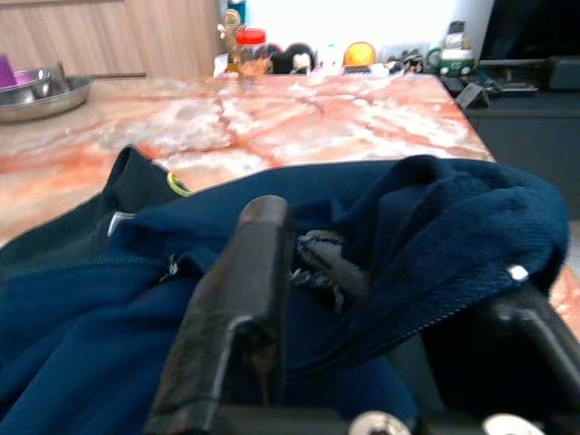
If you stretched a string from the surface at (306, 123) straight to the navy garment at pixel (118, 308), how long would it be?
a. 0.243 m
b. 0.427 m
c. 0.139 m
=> b.
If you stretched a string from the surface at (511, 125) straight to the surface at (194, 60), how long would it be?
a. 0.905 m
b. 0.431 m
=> a.
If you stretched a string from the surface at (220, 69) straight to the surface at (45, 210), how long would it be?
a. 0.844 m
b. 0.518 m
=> a.
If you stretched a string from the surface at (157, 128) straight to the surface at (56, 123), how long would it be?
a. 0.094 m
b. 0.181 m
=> b.
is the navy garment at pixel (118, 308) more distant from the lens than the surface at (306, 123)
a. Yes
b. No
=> b.
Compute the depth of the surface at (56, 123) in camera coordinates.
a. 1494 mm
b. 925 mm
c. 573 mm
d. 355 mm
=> c.
